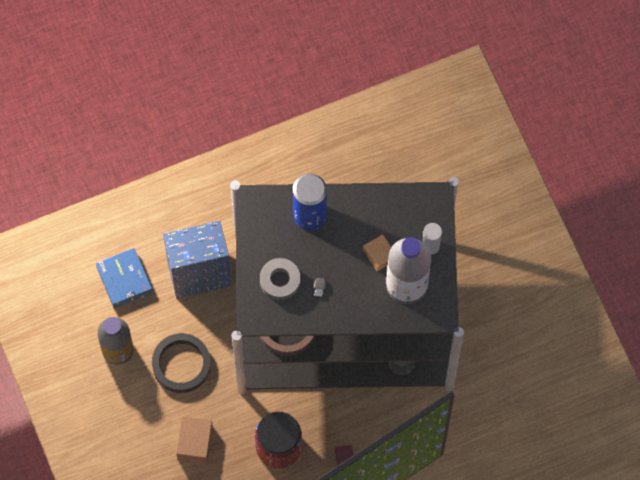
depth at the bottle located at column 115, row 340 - 4.60 m
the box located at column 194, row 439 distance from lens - 4.62 m
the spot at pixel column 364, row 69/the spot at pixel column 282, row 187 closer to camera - the spot at pixel column 282, row 187
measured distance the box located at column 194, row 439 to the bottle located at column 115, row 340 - 0.21 m
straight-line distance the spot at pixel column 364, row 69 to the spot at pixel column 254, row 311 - 1.25 m
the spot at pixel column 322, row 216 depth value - 4.39 m
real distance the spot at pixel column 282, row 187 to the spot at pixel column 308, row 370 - 0.39 m
